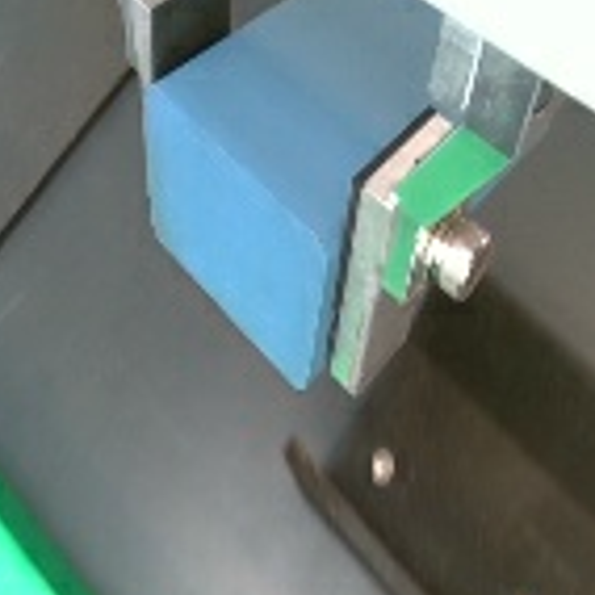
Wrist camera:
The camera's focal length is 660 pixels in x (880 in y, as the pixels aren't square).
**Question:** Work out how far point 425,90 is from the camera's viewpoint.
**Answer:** 14.5 centimetres.

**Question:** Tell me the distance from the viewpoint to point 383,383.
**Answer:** 31.8 centimetres.

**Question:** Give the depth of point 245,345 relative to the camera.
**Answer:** 33.9 centimetres.

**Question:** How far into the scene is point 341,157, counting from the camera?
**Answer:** 12.8 centimetres.

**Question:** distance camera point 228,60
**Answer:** 14.2 centimetres.

